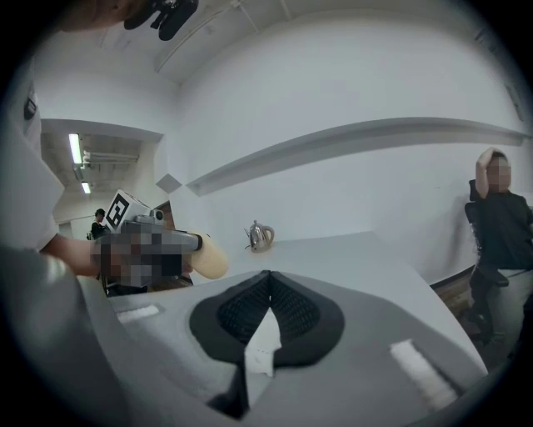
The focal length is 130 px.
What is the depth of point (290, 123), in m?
0.668
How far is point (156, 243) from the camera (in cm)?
13.1
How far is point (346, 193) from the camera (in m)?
0.738
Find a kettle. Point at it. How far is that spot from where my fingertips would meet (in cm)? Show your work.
Where the fingertips would meet: pixel (263, 270), depth: about 10.7 cm
Kettle: pixel (260, 242), depth: about 85.9 cm
Forward = object depth - fingertip depth = 85.9 - 10.7 = 75.2 cm
Right of the fingertips: about -6.8 cm
Down from the fingertips: about 16.3 cm
Distance = sqrt(forward^2 + right^2 + down^2) = sqrt(75.2^2 + (-6.8)^2 + 16.3^2) = 77.2 cm
